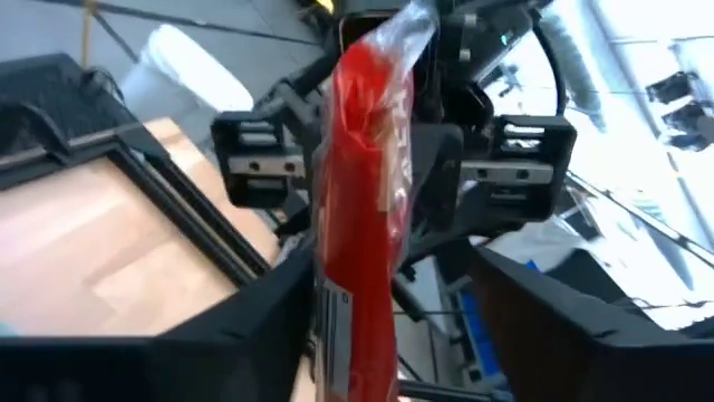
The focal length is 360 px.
Operator: What's the depth of pixel column 175, row 165 in this frame? No need to be exact. Reply in plain English.
Robot: The camera is separated from pixel column 175, row 165 by 542 mm.
Operator: Report the point-to-point distance between pixel column 131, row 200 and pixel column 30, row 42. No need to be exact. Reply in plain English.
Robot: The straight-line distance between pixel column 131, row 200 and pixel column 30, row 42 is 1691 mm.
Operator: distance pixel column 89, row 137 and pixel column 501, row 192
No need to be exact. Reply in plain English.
Robot: distance from pixel column 89, row 137 to pixel column 501, row 192 is roughly 486 mm
Operator: Work out how far pixel column 131, row 200 is from the camera's viewpoint. No need to be exact. Reply in plain English.
Robot: Pixel column 131, row 200 lies at roughly 464 mm from the camera.
Operator: If I'm looking through this camera, how far away is pixel column 146, row 192? No need to be exact. Reply in plain English.
Robot: Pixel column 146, row 192 has a depth from the camera of 488 mm.
